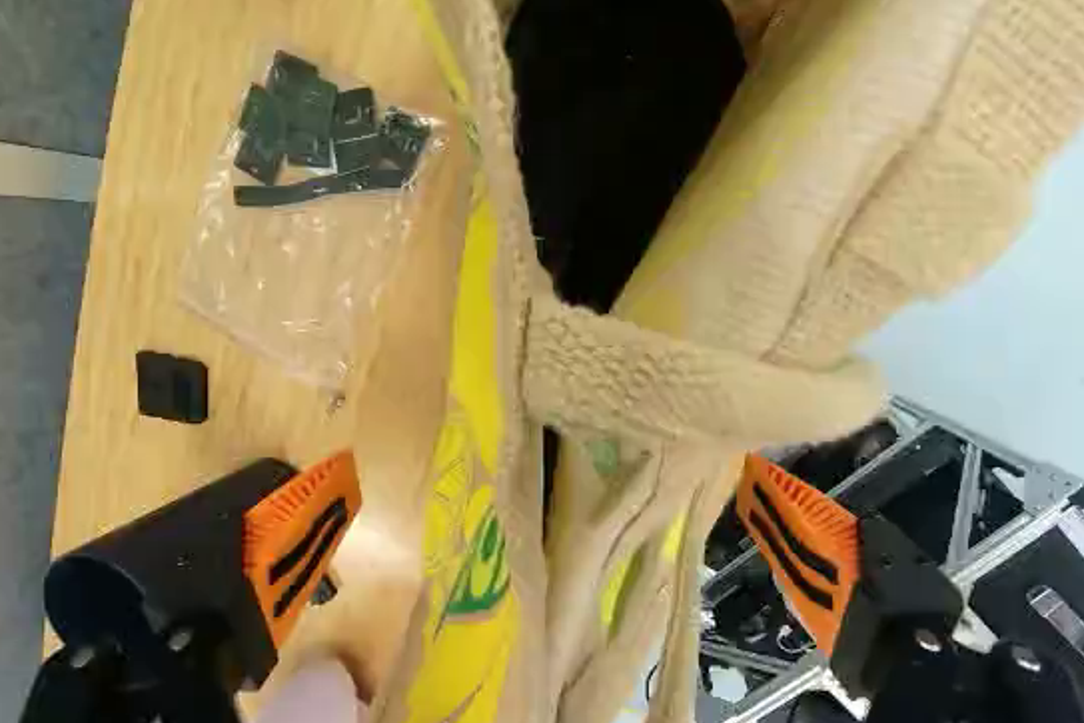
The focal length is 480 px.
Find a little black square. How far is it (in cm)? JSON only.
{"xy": [172, 388], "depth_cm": 42.4}
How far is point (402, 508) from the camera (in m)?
0.436
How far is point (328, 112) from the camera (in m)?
0.366
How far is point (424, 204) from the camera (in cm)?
37.5
